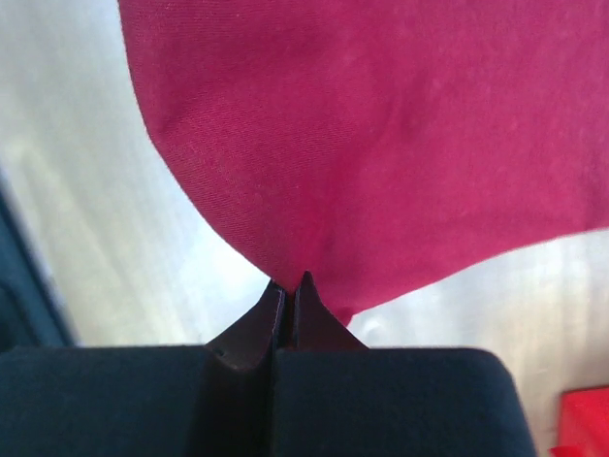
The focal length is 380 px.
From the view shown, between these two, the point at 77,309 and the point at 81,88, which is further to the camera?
the point at 77,309

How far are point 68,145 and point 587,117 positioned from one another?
26.5 centimetres

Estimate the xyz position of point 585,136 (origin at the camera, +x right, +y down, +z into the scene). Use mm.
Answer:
(141, -46, 187)

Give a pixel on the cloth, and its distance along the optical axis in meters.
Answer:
(384,131), 0.186 meters

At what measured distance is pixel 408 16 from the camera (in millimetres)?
167

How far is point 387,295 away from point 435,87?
0.12 m

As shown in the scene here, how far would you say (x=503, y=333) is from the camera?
238 millimetres

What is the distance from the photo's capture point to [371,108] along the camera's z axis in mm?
180

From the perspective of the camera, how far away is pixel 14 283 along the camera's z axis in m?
0.23

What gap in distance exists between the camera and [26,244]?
22.3 centimetres

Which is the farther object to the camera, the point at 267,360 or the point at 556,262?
the point at 556,262

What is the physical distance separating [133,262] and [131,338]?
0.183 ft

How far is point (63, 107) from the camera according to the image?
194 mm

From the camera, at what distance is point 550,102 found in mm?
181

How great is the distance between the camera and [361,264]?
0.21 metres

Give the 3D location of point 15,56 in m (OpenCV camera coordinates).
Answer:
(-0.142, -0.084, 0.186)

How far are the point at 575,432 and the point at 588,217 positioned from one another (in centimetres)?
14.3

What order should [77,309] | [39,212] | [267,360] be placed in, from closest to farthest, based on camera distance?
[267,360] → [39,212] → [77,309]
